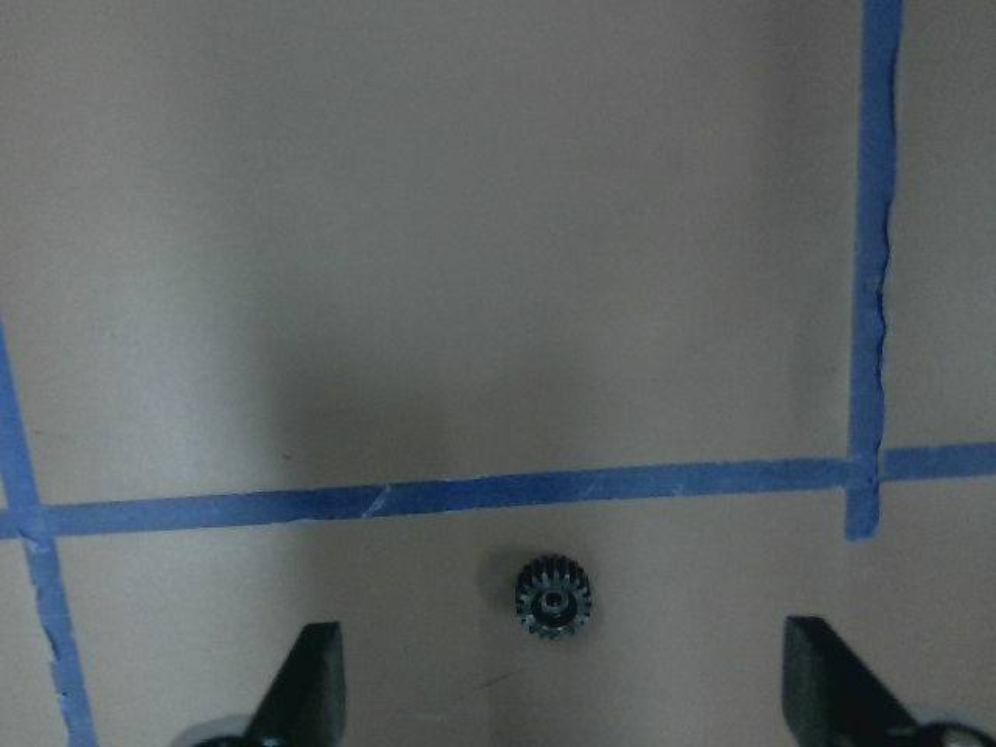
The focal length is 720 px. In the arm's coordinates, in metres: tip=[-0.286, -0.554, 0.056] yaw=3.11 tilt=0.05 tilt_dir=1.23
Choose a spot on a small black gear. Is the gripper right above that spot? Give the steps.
Small black gear: pixel (551, 587)
Going straight down, the gripper lands at: (548, 543)
Offset right in the image ≈ 0.000 m
Offset up in the image ≈ -0.012 m
Image right, in the arm's axes = (cos(yaw), sin(yaw)) = (cos(3.11), sin(3.11)) = (-1.000, 0.032)
Image up, in the arm's axes = (-sin(yaw), cos(yaw)) = (-0.032, -1.000)
Move = offset right * image right + offset up * image up = 0.000 * (-1.000, 0.032) + (-0.012) * (-0.032, -1.000) = (0.000, 0.012) m
Goal = tip + move = (-0.286, -0.554) + (0.000, 0.012) = (-0.286, -0.542) m
Length of the move = sqrt(0.000^2 + 0.012^2) = 0.012 m
Lined up (within 0.02 m)? 0.012 < 0.02, so yes
